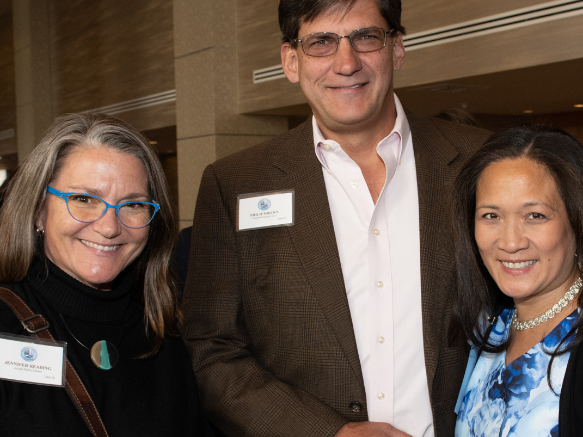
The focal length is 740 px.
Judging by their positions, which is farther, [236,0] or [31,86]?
[31,86]

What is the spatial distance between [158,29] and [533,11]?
6.58 metres

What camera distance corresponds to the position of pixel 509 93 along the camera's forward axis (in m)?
8.18

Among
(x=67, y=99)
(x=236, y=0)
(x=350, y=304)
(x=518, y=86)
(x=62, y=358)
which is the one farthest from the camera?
(x=67, y=99)

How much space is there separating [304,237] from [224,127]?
7.95m

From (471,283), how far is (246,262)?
20.4 inches

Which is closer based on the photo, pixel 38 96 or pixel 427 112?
pixel 427 112

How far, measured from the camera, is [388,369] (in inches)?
64.4

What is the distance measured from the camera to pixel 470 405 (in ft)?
4.87

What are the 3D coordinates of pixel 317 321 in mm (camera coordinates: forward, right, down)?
(1631, 57, 229)

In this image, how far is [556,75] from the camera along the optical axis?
6758mm

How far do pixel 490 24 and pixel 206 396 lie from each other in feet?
18.5

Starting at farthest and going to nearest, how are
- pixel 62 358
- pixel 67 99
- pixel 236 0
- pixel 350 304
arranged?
pixel 67 99 → pixel 236 0 → pixel 350 304 → pixel 62 358

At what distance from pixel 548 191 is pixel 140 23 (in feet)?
36.3

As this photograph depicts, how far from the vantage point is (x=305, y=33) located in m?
1.78

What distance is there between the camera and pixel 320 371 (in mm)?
1617

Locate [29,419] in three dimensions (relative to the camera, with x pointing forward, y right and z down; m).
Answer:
(1.26, -0.44, 0.34)

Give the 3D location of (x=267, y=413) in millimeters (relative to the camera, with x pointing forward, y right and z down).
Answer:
(1562, -52, 414)

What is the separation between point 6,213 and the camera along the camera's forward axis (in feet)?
4.68

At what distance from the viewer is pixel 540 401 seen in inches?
50.8

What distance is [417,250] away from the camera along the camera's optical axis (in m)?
1.70

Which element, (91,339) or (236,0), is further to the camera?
(236,0)

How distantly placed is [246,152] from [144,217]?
1.65 ft
